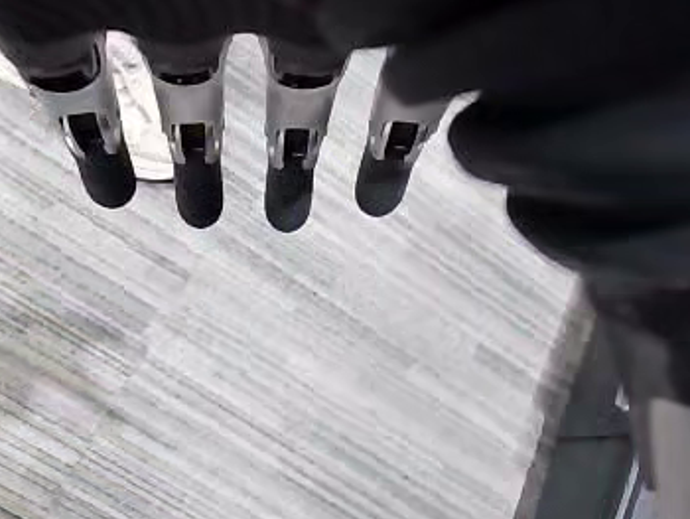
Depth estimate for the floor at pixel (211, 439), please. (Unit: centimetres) Approx. 56.7 cm.
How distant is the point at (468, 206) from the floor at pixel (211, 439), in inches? Approx. 17.3 in.
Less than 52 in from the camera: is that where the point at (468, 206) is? Yes.
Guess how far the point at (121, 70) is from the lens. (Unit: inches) Approx. 25.6 in.
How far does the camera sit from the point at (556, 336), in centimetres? Approx. 79.4 cm.
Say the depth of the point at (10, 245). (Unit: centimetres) Approx. 55.0 cm.
